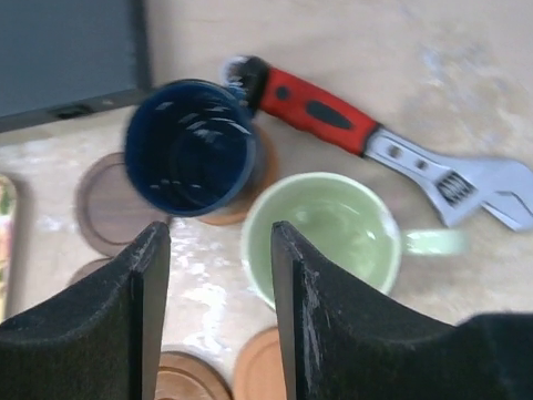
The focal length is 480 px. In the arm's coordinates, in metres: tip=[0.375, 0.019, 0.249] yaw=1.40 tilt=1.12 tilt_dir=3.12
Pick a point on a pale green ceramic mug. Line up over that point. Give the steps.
Pale green ceramic mug: at (351, 204)
Where the gripper would land: (307, 257)
Error right in the image ≈ 0.037 m
Error up in the image ≈ 0.029 m
Image right, in the arm's axes = (cos(yaw), sin(yaw)) = (cos(1.40), sin(1.40)) = (0.170, 0.985)
Image up, in the arm's axes = (-sin(yaw), cos(yaw)) = (-0.985, 0.170)
Move = error right * image right + error up * image up = 0.037 * (0.170, 0.985) + 0.029 * (-0.985, 0.170) = (-0.022, 0.041) m
New position = tip + move = (0.375, 0.019) + (-0.022, 0.041) = (0.353, 0.060) m
Length of the move = sqrt((-0.022)^2 + 0.041^2) = 0.047 m
Already lined up (within 0.02 m)? 0.047 >= 0.02, so no
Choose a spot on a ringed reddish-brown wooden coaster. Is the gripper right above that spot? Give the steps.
Ringed reddish-brown wooden coaster: at (116, 213)
Where the gripper would land: (307, 257)
Error right in the image ≈ -0.157 m
Error up in the image ≈ 0.038 m
Image right, in the arm's axes = (cos(yaw), sin(yaw)) = (cos(1.40), sin(1.40)) = (0.170, 0.985)
Image up, in the arm's axes = (-sin(yaw), cos(yaw)) = (-0.985, 0.170)
Move = error right * image right + error up * image up = -0.157 * (0.170, 0.985) + 0.038 * (-0.985, 0.170) = (-0.064, -0.148) m
New position = tip + move = (0.375, 0.019) + (-0.064, -0.148) = (0.311, -0.129) m
Length of the move = sqrt((-0.064)^2 + (-0.148)^2) = 0.161 m
Lined up (within 0.02 m)? 0.161 >= 0.02, so no
